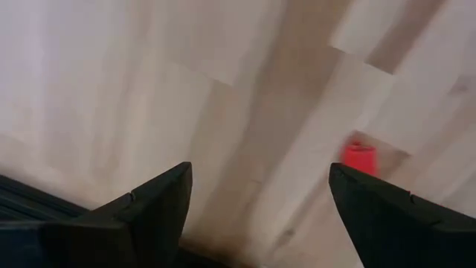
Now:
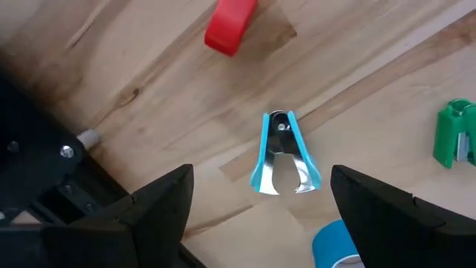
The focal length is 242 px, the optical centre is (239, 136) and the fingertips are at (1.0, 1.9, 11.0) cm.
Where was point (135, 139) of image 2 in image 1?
[299, 262]
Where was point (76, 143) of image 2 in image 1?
out of view
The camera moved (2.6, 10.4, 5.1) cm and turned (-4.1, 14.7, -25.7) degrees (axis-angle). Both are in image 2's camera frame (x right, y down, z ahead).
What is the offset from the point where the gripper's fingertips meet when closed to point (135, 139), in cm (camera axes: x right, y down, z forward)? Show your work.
Same point in image 1: (299, 262)
Lens distortion: small
Without the rotation = (299, 262) rotated by (4.1, -14.7, 25.7) degrees = (183, 241)
Parallax in y = 241 - 139 = 102 px
Pixels from centre = 241 - 136 = 105 px
Depth = (focal length * move down - pixels from centre * move ahead) / parallax = (242 * 10.4 - 105 * 5.1) / 102 = (2516.8 - 535.5) / 102 = 1981.3 / 102 = 19.4 cm
Right of the camera = (x - centre x) * depth / focal length = (135 - 239) * 19.4 / 242 = -8.3 cm
Down from the camera = (y - centre y) * depth / focal length = (139 - 136) * 19.4 / 242 = 0.2 cm
From the fingertips = (right, down, depth) - fingertips = (-8.3, 0.2, 19.4) - (1.0, 1.9, 11.0) = (-9.3, -1.7, 8.4) cm
Between the fingers? no
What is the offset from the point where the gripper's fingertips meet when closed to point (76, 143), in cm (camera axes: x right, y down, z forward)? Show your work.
Same point in image 1: out of view, so can't triangulate
Estimated depth: about 17.1 cm
Right of the camera: about -11.7 cm
Down from the camera: about 0.5 cm
From the fingertips = (right, down, depth) - fingertips = (-11.7, 0.5, 17.1) - (1.0, 1.9, 11.0) = (-12.7, -1.4, 6.1) cm
Between the fingers? no
